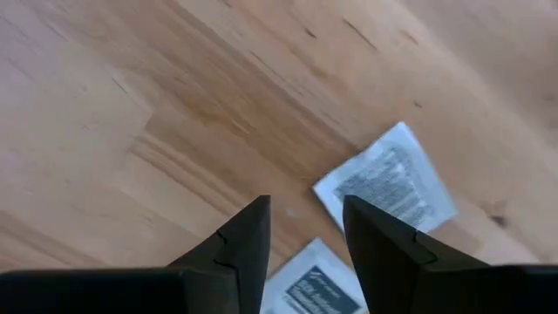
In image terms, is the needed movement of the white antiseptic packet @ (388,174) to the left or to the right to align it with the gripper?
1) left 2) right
1)
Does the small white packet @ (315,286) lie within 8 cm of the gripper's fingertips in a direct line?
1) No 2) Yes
2)
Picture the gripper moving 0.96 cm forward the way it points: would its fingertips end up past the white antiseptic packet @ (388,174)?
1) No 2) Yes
1)
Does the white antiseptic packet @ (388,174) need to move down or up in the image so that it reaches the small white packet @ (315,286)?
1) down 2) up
1)
